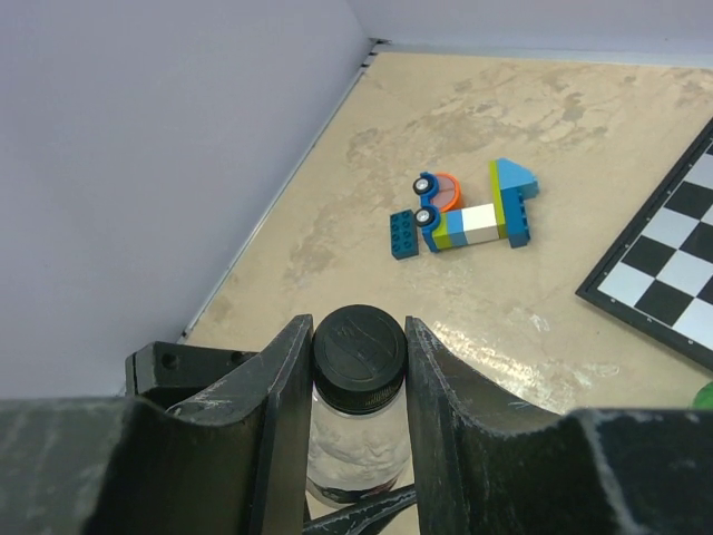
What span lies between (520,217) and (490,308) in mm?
108

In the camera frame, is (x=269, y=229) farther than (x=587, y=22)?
Yes

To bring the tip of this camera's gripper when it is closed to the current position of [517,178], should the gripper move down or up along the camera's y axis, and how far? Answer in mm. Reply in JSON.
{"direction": "up", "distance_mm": 131}

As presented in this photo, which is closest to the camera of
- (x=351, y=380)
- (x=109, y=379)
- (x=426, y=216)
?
(x=351, y=380)

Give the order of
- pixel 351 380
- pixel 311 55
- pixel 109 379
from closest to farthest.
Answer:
pixel 351 380 → pixel 109 379 → pixel 311 55

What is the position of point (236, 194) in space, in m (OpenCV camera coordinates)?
(-0.228, -0.141, 0.776)

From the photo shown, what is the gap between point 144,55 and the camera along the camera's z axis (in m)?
0.600

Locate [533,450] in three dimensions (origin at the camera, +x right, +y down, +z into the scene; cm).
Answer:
(1.4, 1.5, 3.7)

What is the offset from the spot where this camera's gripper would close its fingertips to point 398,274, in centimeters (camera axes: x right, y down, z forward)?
(4.5, -1.7, 43.3)

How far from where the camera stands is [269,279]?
2.293 ft

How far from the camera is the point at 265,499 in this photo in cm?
7.9

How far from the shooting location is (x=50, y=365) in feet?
2.128

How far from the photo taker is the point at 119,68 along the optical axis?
1.917 ft

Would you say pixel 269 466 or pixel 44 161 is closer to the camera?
pixel 269 466

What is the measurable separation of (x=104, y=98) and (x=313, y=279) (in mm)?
374

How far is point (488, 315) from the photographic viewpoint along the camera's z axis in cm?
49.9

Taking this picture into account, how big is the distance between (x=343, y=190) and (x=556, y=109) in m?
0.325

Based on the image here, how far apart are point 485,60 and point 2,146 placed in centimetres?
66.6

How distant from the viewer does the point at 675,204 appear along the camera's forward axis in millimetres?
432

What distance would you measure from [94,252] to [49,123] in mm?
183

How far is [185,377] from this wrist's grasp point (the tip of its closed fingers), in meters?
0.091

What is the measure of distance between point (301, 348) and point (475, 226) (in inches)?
16.91

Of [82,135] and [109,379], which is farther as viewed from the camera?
[109,379]

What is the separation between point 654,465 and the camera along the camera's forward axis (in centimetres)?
3.1

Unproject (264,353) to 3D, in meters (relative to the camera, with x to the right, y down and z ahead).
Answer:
(-0.025, 0.020, 0.108)

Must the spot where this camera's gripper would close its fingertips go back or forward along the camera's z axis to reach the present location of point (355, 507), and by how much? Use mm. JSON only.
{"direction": "forward", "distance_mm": 38}

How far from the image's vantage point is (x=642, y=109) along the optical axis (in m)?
0.514
